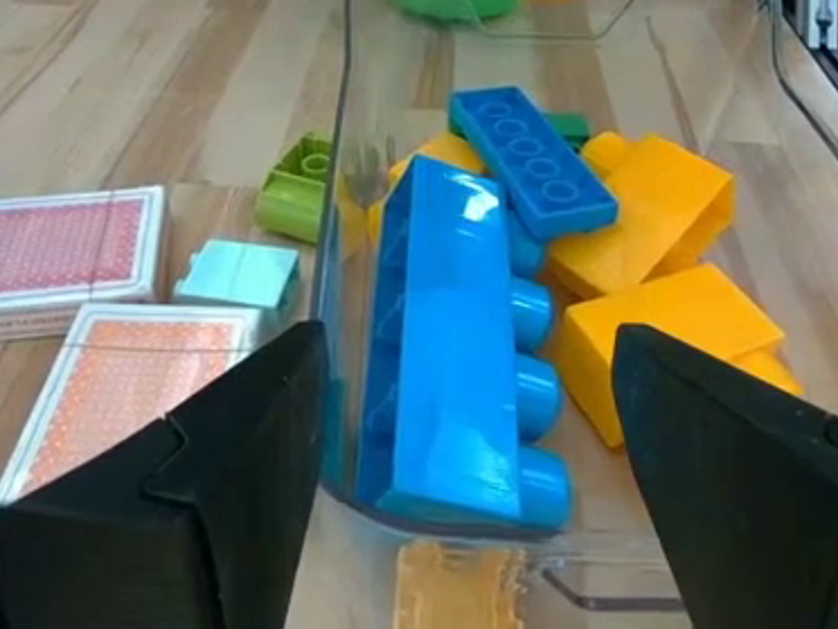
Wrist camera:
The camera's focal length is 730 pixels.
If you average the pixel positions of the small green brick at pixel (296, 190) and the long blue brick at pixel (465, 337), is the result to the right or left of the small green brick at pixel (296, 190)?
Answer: right
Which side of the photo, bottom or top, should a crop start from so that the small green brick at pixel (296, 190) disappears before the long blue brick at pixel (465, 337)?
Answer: top
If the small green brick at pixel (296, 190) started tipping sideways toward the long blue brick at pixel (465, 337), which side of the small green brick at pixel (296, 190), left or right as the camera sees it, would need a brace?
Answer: right
